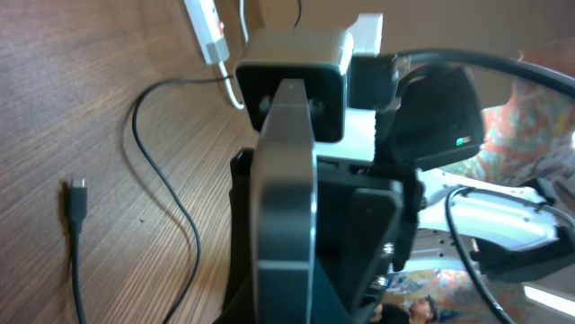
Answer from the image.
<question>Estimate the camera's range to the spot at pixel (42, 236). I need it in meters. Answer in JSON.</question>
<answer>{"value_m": 0.189}</answer>
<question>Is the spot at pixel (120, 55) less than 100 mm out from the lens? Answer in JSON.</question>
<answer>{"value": false}</answer>
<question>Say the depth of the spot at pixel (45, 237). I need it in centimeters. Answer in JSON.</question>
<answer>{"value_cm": 19.0}</answer>
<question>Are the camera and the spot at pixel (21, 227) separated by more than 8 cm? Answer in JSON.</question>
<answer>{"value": true}</answer>
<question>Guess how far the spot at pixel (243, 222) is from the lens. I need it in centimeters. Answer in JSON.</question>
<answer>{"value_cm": 12.3}</answer>
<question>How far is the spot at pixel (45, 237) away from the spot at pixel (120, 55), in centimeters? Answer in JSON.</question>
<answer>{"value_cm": 16.9}</answer>
